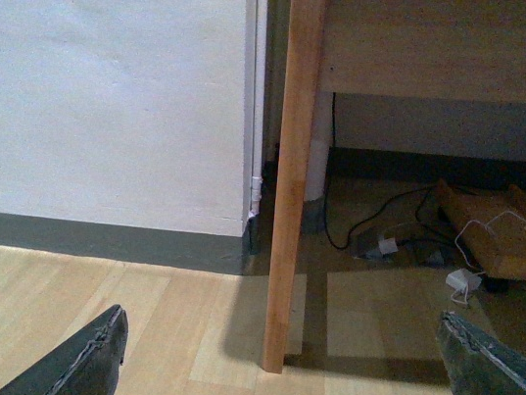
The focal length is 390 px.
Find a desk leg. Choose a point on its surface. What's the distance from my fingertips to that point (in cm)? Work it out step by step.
Where the fingertips would meet: pixel (280, 323), depth ≈ 10.2 cm
Desk leg: pixel (291, 176), depth ≈ 50.5 cm
Forward = object depth − fingertip depth = 50.5 − 10.2 = 40.3 cm
Right of the fingertips ≈ 5.0 cm
Down from the fingertips ≈ -10.3 cm
Total distance = √(forward² + right² + down²) = √(40.3² + 5.0² + (-10.3)²) = 41.9 cm
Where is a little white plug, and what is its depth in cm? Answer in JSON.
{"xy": [462, 280], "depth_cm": 94.4}
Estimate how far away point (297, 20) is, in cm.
41.4
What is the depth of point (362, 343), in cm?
78.7
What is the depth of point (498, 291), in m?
0.960
